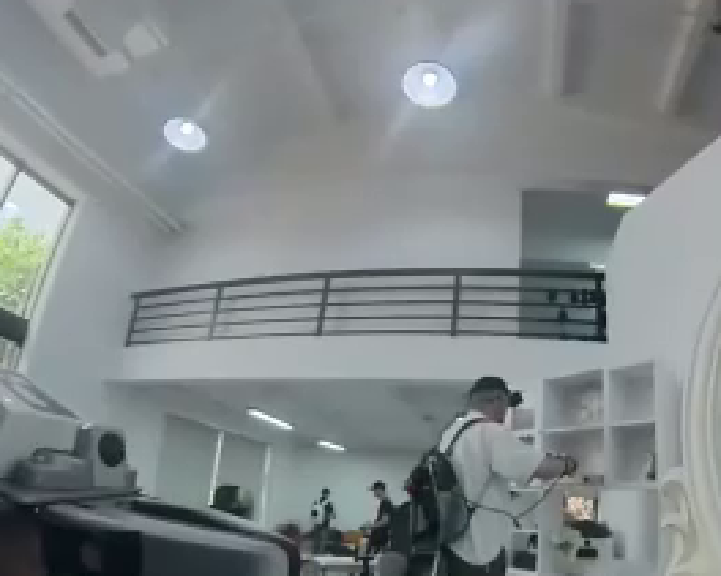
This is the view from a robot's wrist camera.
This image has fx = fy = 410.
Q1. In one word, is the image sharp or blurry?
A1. Blurry

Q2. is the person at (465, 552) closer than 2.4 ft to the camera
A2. No

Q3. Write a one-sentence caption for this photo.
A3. A person with a backpack stands by white shelves in a tall white room with a balcony above.

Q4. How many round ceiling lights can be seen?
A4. Two

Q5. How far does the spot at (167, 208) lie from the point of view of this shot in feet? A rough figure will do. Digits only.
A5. 19

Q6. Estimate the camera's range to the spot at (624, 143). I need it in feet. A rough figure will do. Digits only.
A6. 14

